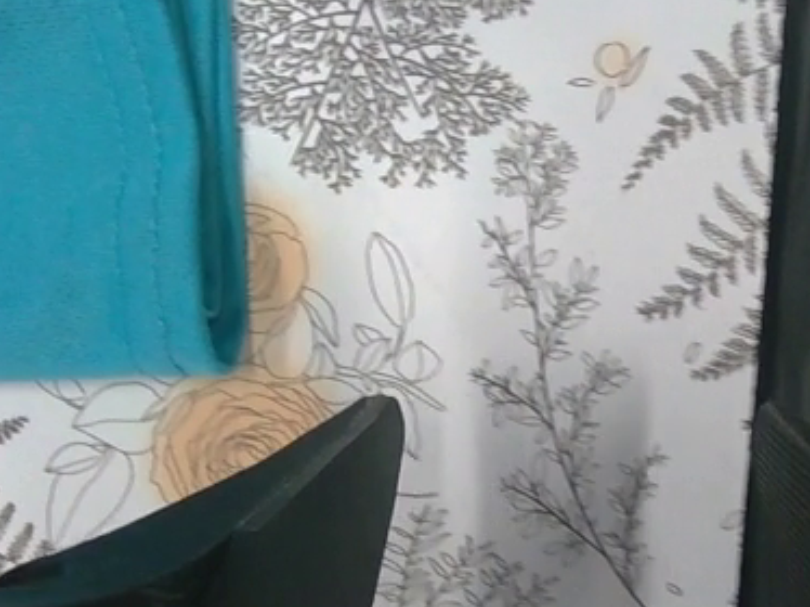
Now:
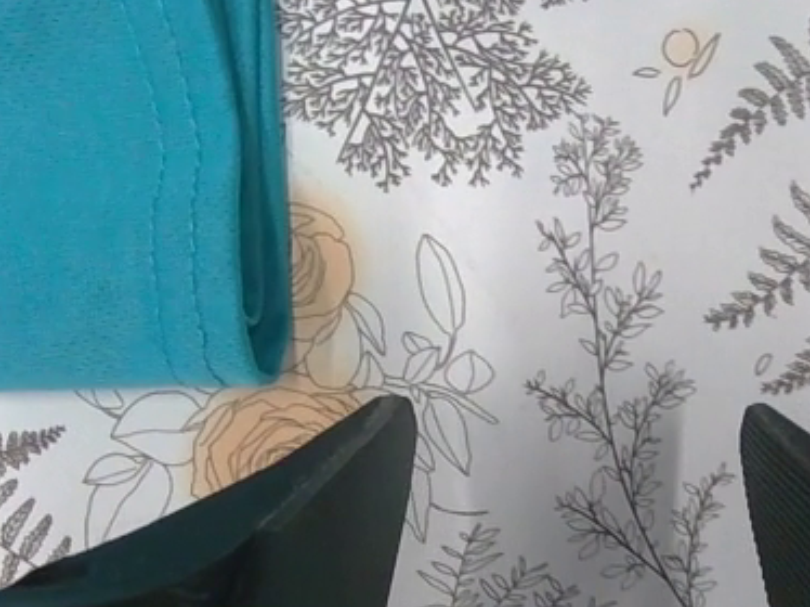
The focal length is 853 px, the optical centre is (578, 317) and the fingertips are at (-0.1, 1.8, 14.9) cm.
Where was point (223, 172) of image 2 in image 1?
[183, 173]
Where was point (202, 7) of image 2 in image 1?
[162, 19]
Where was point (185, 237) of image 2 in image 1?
[147, 234]
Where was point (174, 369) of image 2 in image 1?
[136, 360]
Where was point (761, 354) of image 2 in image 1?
[690, 343]
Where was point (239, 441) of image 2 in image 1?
[197, 429]
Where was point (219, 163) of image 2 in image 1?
[179, 165]
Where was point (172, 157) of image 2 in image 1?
[134, 159]
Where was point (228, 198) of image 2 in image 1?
[188, 198]
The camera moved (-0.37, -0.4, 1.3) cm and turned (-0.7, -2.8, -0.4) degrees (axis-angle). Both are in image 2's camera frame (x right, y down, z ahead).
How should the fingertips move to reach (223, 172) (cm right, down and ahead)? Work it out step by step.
Same point in image 1: (183, 173)
Lens distortion: small, but there's too little parallax to triangulate reliably
Depth ≈ 15.7 cm
Right of the camera = (x - centre x) × depth / focal length = (223 - 578) × 15.7 / 853 = -6.5 cm
Down from the camera = (y - centre y) × depth / focal length = (172 - 317) × 15.7 / 853 = -2.7 cm
Offset = (right, down, depth) - fingertips = (-6.5, -2.7, 15.7) - (-0.1, 1.8, 14.9) = (-6.4, -4.5, 0.8) cm
Is that point where the fingertips would close? no
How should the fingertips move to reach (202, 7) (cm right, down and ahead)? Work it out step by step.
Same point in image 1: (162, 19)
Lens distortion: small
With the camera's turn undone = (162, 19) rotated by (0.7, 2.8, 0.4) degrees = (213, 11)
Disparity in x = 213 - 202 = 11 px
Pixels from centre = 213 - 578 = -365 px
Depth = (focal length × move right - pixels from centre × move ahead) / disparity = (853 × (-0.37) - (-365) × 1.3) / 11 = (-315.61 - (-474.5)) / 11 = 158.89 / 11 = 14.4 cm
Right of the camera = (x - centre x) × depth / focal length = (202 - 578) × 14.4 / 853 = -6.3 cm
Down from the camera = (y - centre y) × depth / focal length = (7 - 317) × 14.4 / 853 = -5.2 cm
Offset = (right, down, depth) - fingertips = (-6.3, -5.2, 14.4) - (-0.1, 1.8, 14.9) = (-6.2, -7.0, -0.5) cm
Is that point where the fingertips would close? no
